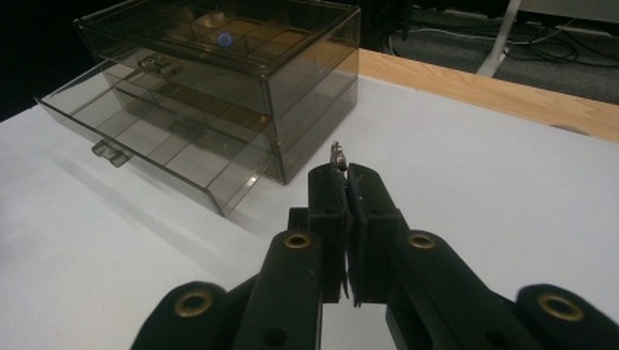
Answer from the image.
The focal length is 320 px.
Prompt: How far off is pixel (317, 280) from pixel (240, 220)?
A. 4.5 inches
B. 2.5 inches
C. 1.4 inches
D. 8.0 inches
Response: D

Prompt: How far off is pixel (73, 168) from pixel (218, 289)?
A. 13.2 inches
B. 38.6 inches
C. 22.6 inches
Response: A

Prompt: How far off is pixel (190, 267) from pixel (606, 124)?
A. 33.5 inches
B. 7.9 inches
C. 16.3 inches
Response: C

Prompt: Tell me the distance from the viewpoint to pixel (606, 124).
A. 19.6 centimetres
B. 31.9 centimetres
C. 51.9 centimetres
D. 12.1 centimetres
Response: B

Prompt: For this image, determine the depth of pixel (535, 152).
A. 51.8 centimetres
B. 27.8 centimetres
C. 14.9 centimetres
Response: B

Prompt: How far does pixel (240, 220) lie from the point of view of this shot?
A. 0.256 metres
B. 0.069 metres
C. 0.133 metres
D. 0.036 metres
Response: A

